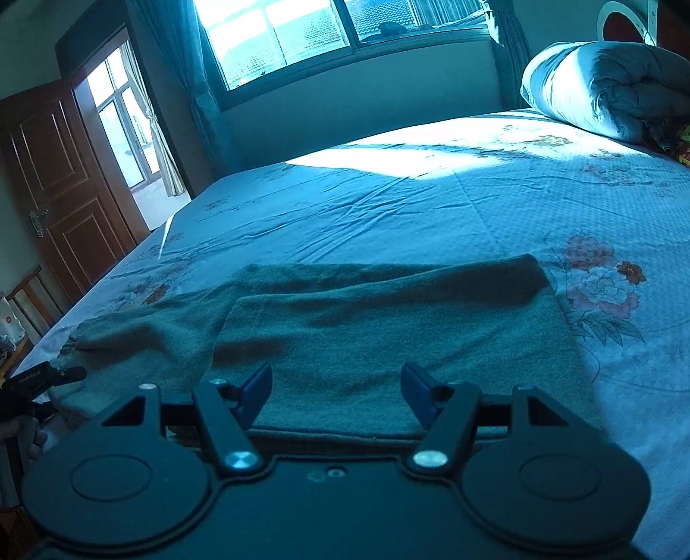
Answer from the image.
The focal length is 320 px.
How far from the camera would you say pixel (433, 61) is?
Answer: Around 1.30 m
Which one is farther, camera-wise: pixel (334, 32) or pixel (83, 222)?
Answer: Pixel (83, 222)
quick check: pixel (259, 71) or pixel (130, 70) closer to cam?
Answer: Pixel (259, 71)
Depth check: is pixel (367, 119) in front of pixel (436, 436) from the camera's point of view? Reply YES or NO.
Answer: NO
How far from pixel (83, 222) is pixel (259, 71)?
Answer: Around 1.59 m
